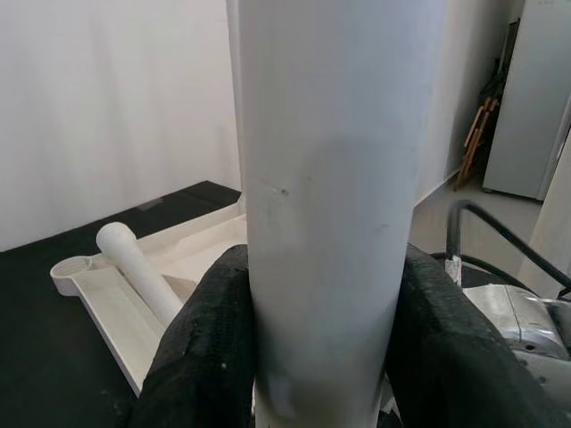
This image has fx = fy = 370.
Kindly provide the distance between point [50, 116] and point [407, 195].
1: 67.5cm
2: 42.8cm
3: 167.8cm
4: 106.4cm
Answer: 1: 67.5cm
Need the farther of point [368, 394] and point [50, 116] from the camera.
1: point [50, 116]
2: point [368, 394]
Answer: 1: point [50, 116]
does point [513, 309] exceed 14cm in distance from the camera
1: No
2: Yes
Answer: 2: Yes
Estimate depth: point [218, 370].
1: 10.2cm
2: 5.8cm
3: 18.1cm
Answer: 2: 5.8cm
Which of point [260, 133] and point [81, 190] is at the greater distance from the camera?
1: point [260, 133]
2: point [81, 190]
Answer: 2: point [81, 190]
